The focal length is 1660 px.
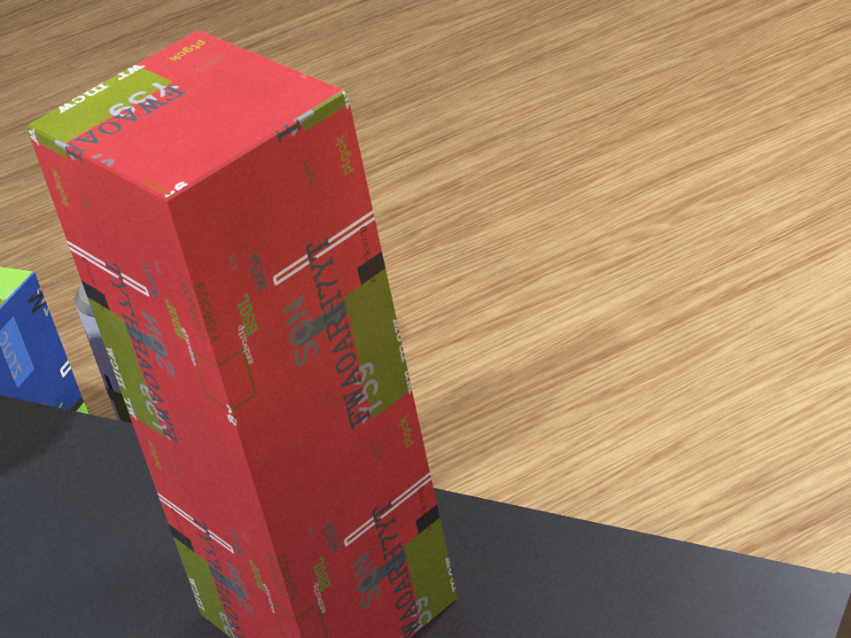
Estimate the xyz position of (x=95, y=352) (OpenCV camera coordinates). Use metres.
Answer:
(-0.202, 0.020, 1.016)

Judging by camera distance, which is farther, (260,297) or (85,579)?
(85,579)

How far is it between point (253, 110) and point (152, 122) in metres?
0.031

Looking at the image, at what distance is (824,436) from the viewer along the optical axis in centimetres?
99.6

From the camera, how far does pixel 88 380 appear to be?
1.156m

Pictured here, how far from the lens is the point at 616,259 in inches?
46.01

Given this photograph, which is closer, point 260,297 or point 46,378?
point 260,297

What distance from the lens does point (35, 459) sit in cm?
73.0

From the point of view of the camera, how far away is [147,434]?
574mm

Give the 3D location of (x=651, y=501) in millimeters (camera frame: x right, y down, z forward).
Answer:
(133, 107, 977)

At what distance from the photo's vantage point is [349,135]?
498mm

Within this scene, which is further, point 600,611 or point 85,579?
point 85,579

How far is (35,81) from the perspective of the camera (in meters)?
1.525

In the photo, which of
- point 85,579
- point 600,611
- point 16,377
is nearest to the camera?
point 600,611

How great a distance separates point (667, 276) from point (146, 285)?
69.0cm

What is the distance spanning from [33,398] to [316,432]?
41.6 cm

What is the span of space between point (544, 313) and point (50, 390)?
0.360m

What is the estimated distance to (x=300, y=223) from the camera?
1.632 feet

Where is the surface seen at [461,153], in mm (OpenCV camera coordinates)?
(28, -131, 1310)

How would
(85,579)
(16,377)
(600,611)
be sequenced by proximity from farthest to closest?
(16,377), (85,579), (600,611)

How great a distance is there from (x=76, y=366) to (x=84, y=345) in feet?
0.078

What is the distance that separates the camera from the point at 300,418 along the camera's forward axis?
528 millimetres

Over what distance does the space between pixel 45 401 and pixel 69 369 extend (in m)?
0.026
